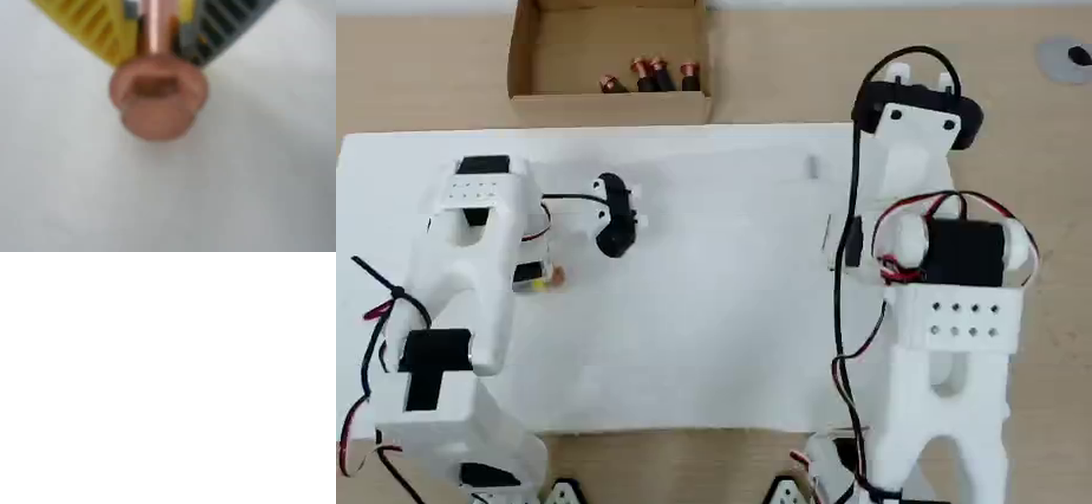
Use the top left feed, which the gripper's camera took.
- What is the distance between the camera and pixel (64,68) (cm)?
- 11.8 cm
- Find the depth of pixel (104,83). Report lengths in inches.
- 4.8 in
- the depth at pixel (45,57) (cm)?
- 11.5 cm
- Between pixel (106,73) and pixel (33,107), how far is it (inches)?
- 1.7 in
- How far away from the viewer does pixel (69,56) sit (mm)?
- 116 mm
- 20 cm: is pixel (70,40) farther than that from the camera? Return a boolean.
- False
